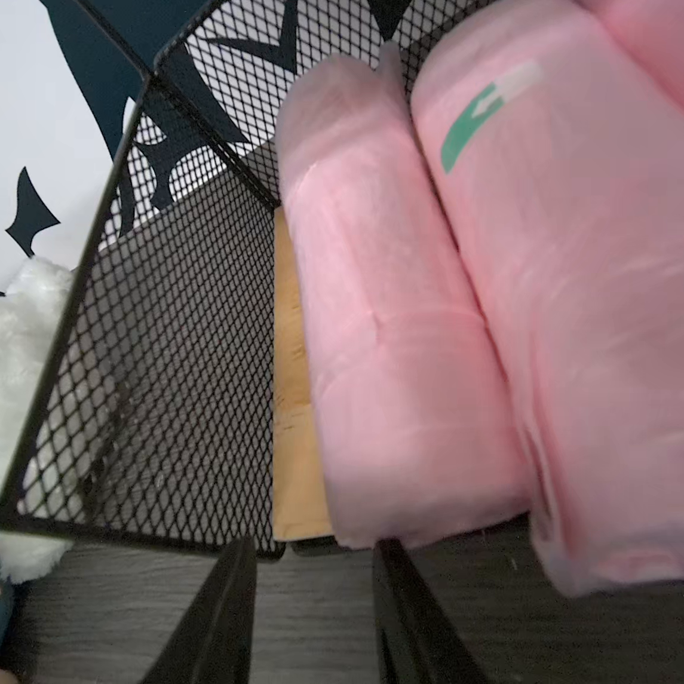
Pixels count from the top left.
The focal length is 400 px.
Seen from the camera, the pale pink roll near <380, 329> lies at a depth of 9.0 cm.
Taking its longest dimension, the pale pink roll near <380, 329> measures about 13.5 cm.
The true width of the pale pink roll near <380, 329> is 4.2 cm.
